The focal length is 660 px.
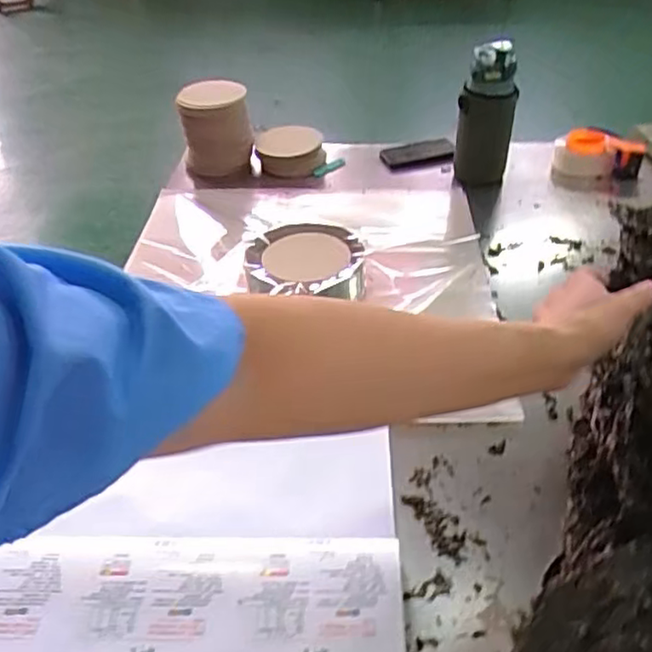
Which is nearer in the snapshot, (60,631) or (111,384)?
(111,384)

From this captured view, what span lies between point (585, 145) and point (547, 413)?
775mm

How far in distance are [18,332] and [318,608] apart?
0.498 metres

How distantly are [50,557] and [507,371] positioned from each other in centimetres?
52.3

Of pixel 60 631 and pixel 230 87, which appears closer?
pixel 60 631

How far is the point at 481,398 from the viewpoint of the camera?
0.431 metres

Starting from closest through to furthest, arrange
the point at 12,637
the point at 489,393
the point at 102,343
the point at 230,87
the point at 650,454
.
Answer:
1. the point at 102,343
2. the point at 489,393
3. the point at 650,454
4. the point at 12,637
5. the point at 230,87

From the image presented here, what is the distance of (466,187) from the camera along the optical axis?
56.31 inches

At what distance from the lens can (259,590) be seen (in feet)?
2.119

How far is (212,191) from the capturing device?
1.452 metres

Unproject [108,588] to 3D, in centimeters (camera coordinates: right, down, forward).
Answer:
(-21.7, 26.2, 65.6)

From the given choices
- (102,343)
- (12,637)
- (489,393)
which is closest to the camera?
(102,343)

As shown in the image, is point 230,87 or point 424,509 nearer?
point 424,509

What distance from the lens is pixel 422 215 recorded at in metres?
1.402

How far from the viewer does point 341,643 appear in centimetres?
60.8

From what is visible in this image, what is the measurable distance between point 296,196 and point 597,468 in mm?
863

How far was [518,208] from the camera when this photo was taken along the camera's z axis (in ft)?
4.404

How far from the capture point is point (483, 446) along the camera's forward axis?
0.871 meters

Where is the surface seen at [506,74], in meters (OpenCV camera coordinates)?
(0.352, -0.490, 1.281)

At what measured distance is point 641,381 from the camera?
0.499 meters

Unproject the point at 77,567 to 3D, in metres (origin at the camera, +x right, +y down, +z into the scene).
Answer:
(-0.254, 0.246, 0.672)

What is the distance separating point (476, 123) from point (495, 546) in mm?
887

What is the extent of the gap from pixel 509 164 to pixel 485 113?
0.154m
